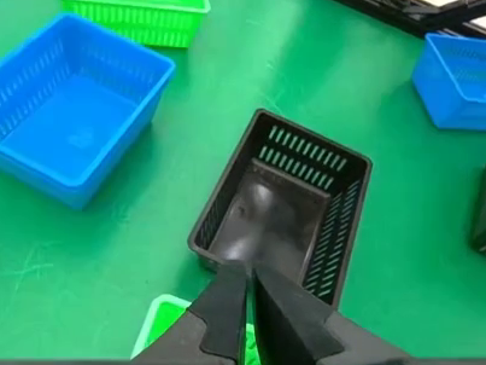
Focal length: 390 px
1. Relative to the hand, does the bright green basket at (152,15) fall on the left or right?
left
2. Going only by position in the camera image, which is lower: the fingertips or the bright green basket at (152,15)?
the fingertips
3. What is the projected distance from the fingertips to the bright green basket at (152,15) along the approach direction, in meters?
0.342
